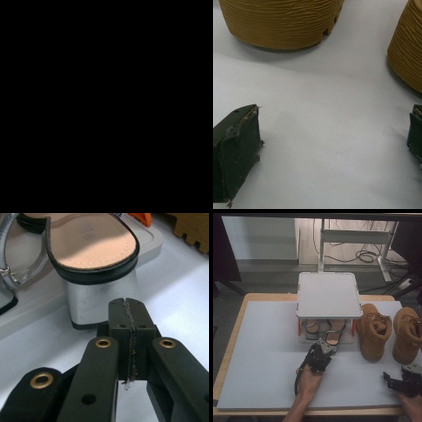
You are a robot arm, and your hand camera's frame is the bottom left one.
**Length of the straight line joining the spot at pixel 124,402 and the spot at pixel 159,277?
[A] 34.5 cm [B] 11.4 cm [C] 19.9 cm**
[B]

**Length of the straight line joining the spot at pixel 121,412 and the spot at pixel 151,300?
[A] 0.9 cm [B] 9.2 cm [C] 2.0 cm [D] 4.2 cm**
[B]

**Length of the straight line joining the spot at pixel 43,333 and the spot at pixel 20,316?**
2.2 cm

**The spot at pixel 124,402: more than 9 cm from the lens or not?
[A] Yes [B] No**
[A]

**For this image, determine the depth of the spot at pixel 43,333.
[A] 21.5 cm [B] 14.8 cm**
[B]

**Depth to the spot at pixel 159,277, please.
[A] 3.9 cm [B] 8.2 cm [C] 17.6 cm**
[C]

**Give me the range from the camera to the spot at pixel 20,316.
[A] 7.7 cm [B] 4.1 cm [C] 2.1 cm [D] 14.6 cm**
[D]

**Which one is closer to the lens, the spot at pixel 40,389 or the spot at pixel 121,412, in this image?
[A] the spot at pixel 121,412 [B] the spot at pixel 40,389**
[B]

